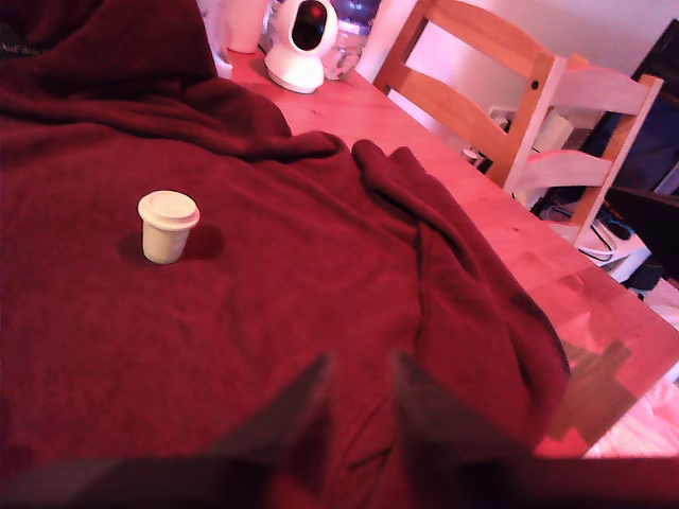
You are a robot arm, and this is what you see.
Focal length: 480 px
Camera distance of the spot at pixel (129, 234)? 32.8 cm
farther from camera: the spot at pixel (247, 137) or the spot at pixel (34, 179)? The spot at pixel (247, 137)
Estimate the camera's range to the spot at pixel (625, 354). 43.5 cm
Tell me the distance between the spot at pixel (625, 354) and the spot at pixel (34, 179). 50.0 cm
How far is the spot at pixel (4, 160) from where the picture was taken? 33.2 cm
Measure the spot at pixel (4, 160) to the spot at pixel (129, 234), straight line. 10.3 cm
